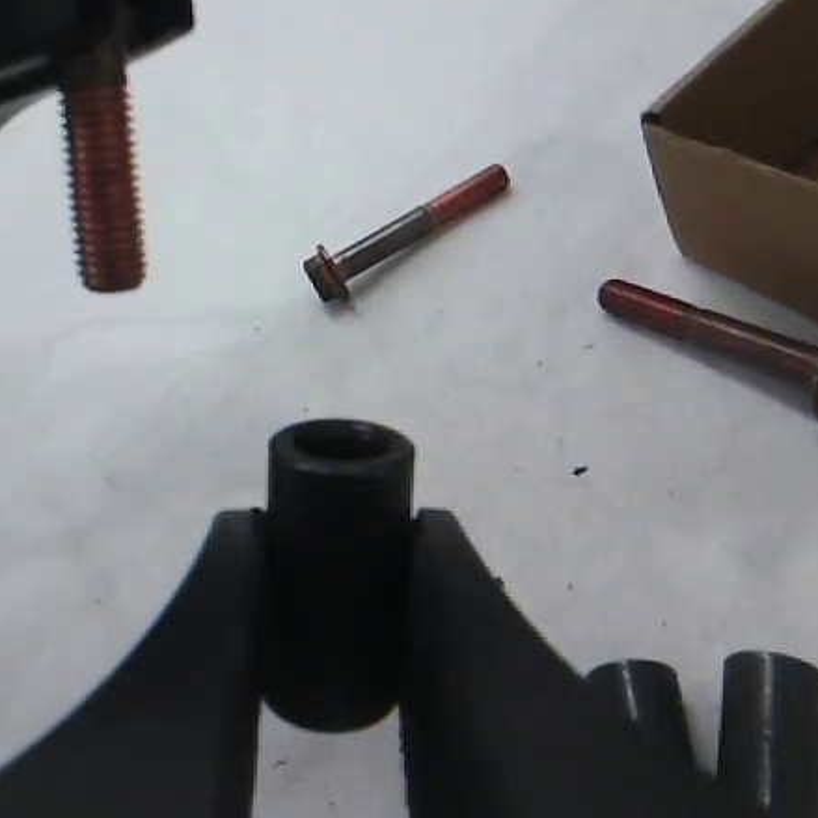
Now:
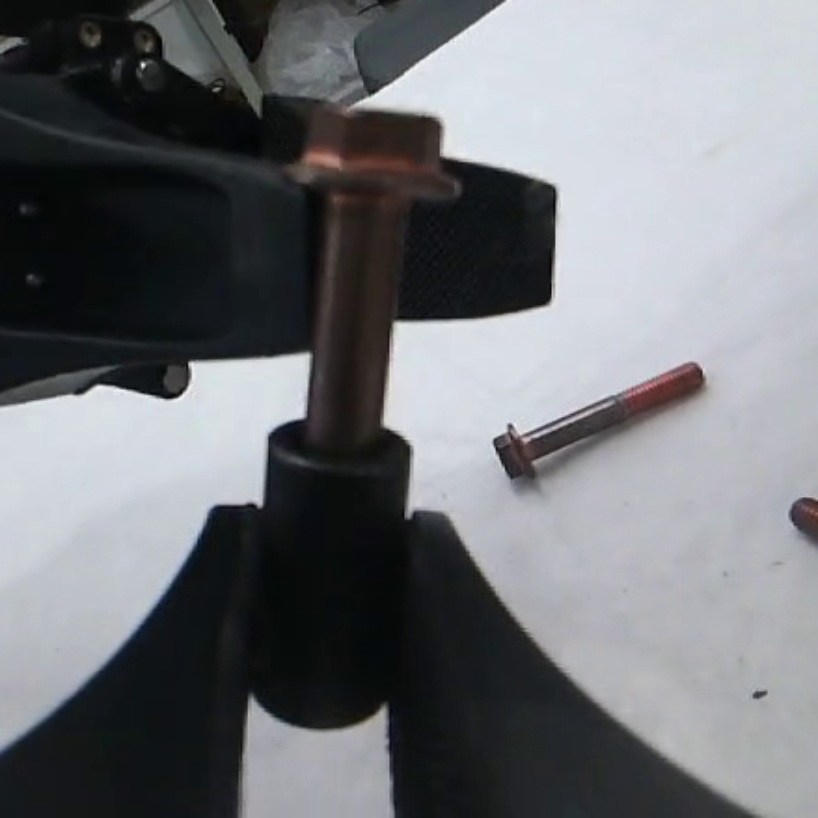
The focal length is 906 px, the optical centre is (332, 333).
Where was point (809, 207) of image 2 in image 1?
[602, 1]
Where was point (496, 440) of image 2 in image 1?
[307, 263]
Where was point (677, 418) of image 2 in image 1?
[485, 221]
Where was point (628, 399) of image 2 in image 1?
[436, 208]
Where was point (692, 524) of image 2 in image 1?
[505, 322]
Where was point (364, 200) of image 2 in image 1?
moved
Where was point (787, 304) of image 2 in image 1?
[585, 98]
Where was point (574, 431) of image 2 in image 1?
[385, 246]
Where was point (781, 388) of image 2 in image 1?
[584, 180]
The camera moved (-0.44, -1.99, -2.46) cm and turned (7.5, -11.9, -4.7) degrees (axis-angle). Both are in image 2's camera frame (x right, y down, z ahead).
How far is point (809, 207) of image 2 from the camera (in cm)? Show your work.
In image 1: (602, 1)
Lens distortion: small
Corrected for the turn = (602, 1) rotated by (-7.5, 11.9, 4.7) degrees = (832, 139)
Shift in y = 139 − 207 = -68 px
Pixels from centre = 139 − 333 = -194 px
Depth = (focal length × move down − pixels from centre × move ahead) ÷ shift = (906 × (-1.99) − (-194) × (-2.46)) ÷ (-68) = (-1802.94 − 477.24) ÷ (-68) = -2280.18 ÷ (-68) = 33.5 cm
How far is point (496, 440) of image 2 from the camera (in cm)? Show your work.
In image 1: (307, 263)
Lens distortion: small
Corrected for the turn = (307, 263) rotated by (-7.5, 11.9, 4.7) degrees = (498, 388)
Shift in y = 388 − 440 = -52 px
Pixels from centre = 388 − 333 = 55 px
Depth = (focal length × move down − pixels from centre × move ahead) ÷ shift = (906 × (-1.99) − 55 × (-2.46)) ÷ (-52) = (-1802.94 − (-135.3)) ÷ (-52) = -1667.64 ÷ (-52) = 32.1 cm
